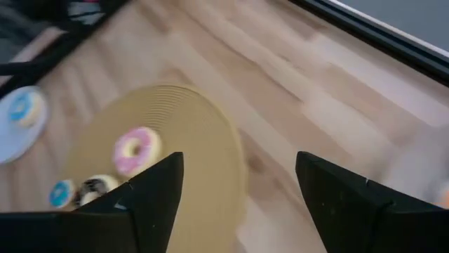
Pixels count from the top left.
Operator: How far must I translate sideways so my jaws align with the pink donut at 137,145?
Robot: 15.1 centimeters left.
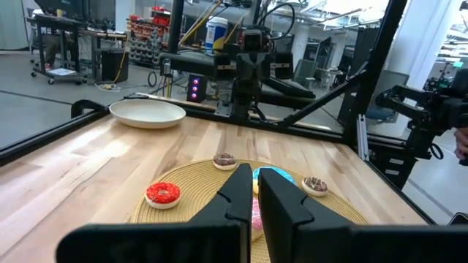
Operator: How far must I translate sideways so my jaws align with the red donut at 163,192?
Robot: 10.7 centimeters left.
